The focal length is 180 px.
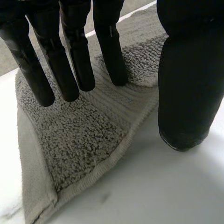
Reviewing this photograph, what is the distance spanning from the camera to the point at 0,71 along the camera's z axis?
0.563 m

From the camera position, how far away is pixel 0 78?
54.5 centimetres

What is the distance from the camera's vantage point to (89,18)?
58.8cm

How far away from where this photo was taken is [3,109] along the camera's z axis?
37.5 centimetres

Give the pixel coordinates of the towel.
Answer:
[81, 140]
